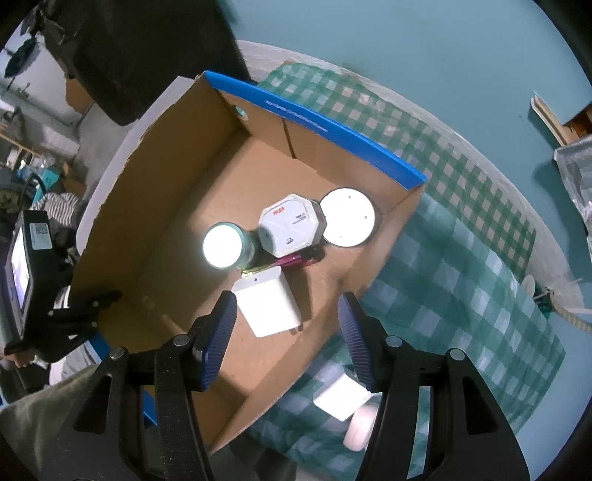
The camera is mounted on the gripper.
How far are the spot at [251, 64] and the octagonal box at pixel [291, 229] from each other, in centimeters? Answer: approximately 101.3 centimeters
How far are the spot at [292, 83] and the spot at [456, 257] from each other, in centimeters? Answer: approximately 74.4 centimeters
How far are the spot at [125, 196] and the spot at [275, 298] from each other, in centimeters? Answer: approximately 18.5 centimeters
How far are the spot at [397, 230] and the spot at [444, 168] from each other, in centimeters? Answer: approximately 60.5 centimeters
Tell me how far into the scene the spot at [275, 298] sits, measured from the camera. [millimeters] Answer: approximately 206 millimeters
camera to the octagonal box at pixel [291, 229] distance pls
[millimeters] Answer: approximately 217 millimeters
